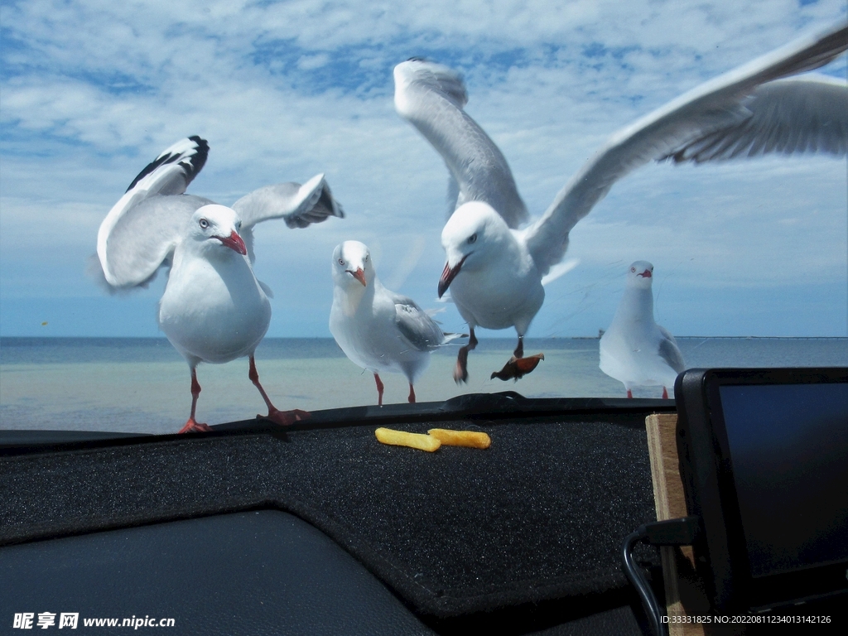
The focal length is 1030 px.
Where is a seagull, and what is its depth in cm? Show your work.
Pixel: (202, 260)
Edge pixels: (171, 146), (257, 416)
Span in pixels = √((257 − 171)² + (416 − 146)²) = 283 px
Real span ≈ 30.9 cm
Distance = focal length × real span / span in pixels = 1030 × 30.9 / 283 = 112.5 cm
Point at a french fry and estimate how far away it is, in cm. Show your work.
Pixel: (407, 439)
Edge pixels: (374, 433), (440, 445)
Span in pixels = √((440 − 374)² + (445 − 433)²) = 67 px
Real span ≈ 6.9 cm
Distance = focal length × real span / span in pixels = 1030 × 6.9 / 67 = 106.1 cm
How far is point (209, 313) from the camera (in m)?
1.114
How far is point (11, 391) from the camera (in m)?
1.083
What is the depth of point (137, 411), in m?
1.128
